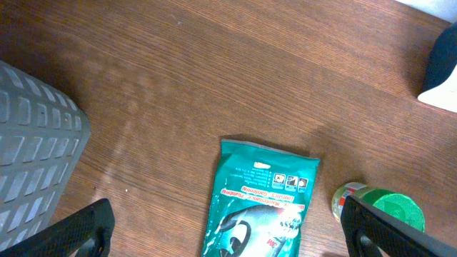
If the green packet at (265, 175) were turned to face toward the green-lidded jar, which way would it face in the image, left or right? right
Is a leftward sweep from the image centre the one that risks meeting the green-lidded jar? no
